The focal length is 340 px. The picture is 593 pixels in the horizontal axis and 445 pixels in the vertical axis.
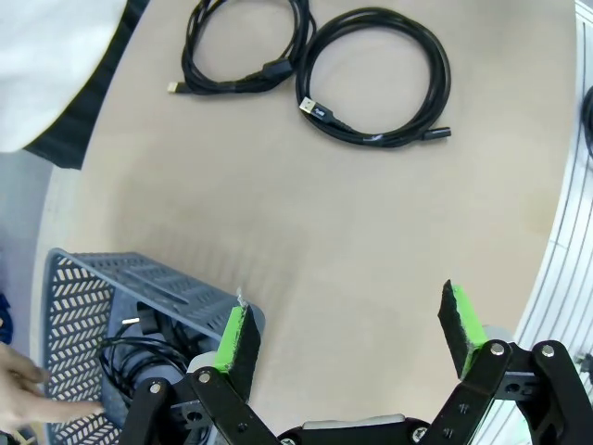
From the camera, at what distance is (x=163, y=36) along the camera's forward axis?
38.3 centimetres

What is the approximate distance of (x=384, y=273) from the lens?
343mm

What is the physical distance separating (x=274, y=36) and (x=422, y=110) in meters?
0.193

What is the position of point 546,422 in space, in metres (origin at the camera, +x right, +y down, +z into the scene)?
(0.072, 0.056, 0.066)

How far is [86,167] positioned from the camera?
40.6 centimetres

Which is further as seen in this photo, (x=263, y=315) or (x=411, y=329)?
(x=263, y=315)

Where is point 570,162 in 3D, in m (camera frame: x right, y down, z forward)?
(0.451, -0.108, 0.418)

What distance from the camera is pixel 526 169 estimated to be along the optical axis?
1.025ft

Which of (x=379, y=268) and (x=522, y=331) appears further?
(x=522, y=331)

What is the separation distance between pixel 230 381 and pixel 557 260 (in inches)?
21.76

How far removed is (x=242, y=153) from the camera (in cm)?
36.6

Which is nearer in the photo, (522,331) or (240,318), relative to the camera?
(240,318)

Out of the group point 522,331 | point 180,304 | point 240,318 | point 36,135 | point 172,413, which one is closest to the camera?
point 172,413

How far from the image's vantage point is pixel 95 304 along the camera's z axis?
1.178ft

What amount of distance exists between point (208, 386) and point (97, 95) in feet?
1.592

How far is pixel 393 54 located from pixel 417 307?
0.921ft

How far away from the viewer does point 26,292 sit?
1623 millimetres

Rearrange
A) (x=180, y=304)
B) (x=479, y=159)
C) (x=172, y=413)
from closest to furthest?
(x=172, y=413) < (x=180, y=304) < (x=479, y=159)

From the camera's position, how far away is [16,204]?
5.294ft

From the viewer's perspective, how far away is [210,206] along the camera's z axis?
14.70 inches

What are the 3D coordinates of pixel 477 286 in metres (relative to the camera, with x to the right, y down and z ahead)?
(0.195, 0.063, 0.325)

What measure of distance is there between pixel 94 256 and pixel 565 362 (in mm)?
379

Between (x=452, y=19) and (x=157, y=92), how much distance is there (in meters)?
0.381
